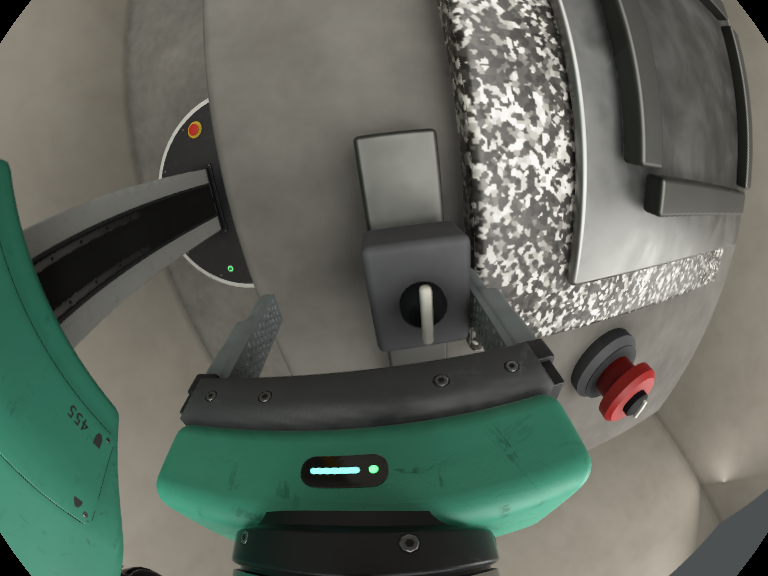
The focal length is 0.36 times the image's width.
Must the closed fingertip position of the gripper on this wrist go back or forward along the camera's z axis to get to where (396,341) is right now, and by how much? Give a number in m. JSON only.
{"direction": "back", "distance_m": 0.025}

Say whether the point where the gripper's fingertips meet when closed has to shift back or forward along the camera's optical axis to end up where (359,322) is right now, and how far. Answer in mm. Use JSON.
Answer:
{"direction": "forward", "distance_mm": 48}

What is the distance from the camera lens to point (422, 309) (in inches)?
4.50

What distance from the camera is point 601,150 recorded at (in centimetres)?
11.9

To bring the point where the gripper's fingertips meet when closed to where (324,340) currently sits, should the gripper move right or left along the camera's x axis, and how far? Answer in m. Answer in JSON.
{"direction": "left", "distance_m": 0.038}

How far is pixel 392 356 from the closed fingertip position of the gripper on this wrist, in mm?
58

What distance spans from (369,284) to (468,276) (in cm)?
4.6

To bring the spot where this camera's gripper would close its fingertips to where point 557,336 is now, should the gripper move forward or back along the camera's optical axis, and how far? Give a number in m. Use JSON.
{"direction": "forward", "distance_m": 0.070}

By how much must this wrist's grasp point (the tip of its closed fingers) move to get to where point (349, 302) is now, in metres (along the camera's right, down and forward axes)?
(-0.014, 0.007, 0.039)

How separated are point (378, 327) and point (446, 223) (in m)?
0.06

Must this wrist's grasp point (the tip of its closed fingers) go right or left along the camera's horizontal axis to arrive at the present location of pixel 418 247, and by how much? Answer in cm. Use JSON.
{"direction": "right", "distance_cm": 2.6}

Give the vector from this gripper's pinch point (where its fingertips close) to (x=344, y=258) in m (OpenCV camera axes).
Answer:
(-0.016, -0.025, 0.023)

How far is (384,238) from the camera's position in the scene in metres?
0.12

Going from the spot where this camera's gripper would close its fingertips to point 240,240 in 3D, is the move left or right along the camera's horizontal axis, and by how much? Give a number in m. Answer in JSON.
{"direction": "left", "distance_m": 0.092}

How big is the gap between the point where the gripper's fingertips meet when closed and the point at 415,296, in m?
0.05

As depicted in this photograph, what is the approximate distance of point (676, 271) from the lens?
0.577 ft

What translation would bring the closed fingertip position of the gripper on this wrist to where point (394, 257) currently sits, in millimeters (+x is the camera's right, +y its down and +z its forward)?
(16, -17, -46)

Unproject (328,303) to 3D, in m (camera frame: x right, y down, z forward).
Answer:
(-0.042, 0.012, 0.203)

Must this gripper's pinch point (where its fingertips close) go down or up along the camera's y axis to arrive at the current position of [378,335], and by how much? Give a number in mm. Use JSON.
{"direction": "down", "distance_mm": 20}

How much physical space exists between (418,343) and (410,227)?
60mm
